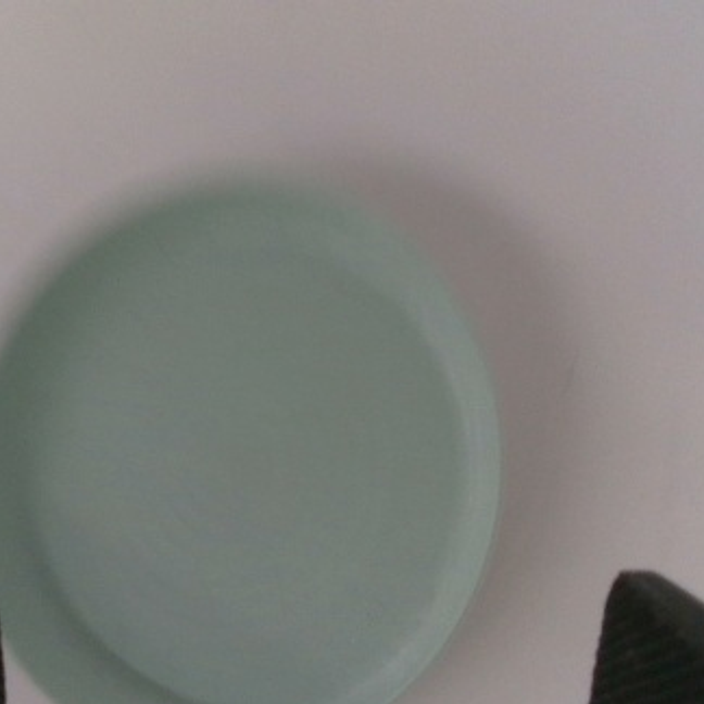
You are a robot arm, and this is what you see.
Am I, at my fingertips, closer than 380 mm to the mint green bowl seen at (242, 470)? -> Yes
